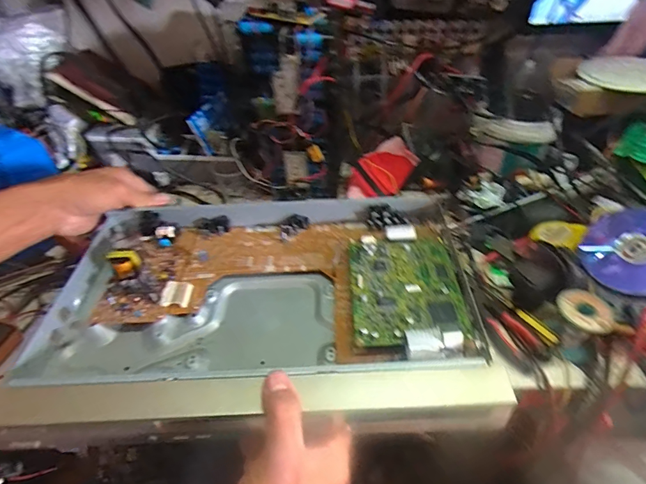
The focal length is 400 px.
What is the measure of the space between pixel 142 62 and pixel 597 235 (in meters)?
1.02

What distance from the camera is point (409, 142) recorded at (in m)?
0.71

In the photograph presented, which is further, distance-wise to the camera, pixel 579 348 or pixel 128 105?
pixel 128 105

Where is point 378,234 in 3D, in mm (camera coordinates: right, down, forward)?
(70, -9, 503)

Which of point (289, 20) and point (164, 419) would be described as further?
point (289, 20)

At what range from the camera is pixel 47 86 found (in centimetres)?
78.4

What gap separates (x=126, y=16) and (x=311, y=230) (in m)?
0.64

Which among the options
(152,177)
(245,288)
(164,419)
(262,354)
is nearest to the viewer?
(164,419)

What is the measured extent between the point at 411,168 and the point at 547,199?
22.6 cm

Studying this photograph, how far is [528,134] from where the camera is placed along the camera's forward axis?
0.64 metres

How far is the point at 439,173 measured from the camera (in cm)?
75.9

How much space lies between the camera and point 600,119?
0.63m

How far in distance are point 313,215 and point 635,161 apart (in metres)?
0.47

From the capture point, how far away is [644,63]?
633mm

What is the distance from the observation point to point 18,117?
799mm

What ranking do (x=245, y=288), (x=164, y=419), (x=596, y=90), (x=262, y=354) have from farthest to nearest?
1. (x=596, y=90)
2. (x=245, y=288)
3. (x=262, y=354)
4. (x=164, y=419)

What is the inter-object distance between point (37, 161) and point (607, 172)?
34.96 inches

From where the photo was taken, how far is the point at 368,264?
44.6 centimetres

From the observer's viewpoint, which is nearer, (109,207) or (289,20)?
(109,207)

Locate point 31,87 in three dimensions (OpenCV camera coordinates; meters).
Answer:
(-0.543, -0.288, 0.786)

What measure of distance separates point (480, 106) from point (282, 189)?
1.240ft

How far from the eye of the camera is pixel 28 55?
79.9cm

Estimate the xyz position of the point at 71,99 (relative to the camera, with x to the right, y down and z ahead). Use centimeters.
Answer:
(-47.8, -27.3, 79.9)
